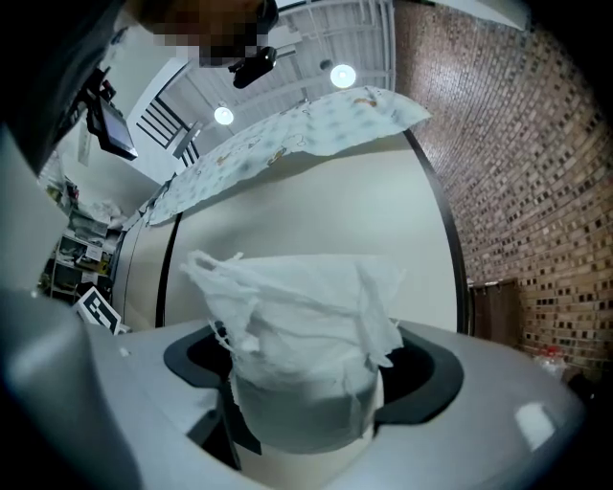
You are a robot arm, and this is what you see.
So how far away from us is the spot at pixel (411,244) in this picture? Answer in centimeters. Approx. 19.2cm.
Distance of the spot at pixel (341,181) from the lens? Answer in centimeters. Approx. 27.2cm.
Figure out whether the spot at pixel (187,162) or the spot at pixel (317,180) is nearer the camera. The spot at pixel (317,180).
How far is the spot at pixel (195,156) from me, looking through this camera? Answer in centimeters. Approx. 234.2cm.
How far is the spot at pixel (195,156) away from the spot at pixel (262,192)? Answer in centimeters. Approx. 347.6cm.
Less than 50cm from the camera: is that where the spot at pixel (402,142) is? Yep.
What's the 3D distance the spot at pixel (341,181) to the spot at pixel (402,142)? Answer in centimeters. Approx. 17.8cm.
camera to the spot at pixel (262,192) distance pls
Answer in centimeters. Approx. 34.5cm.
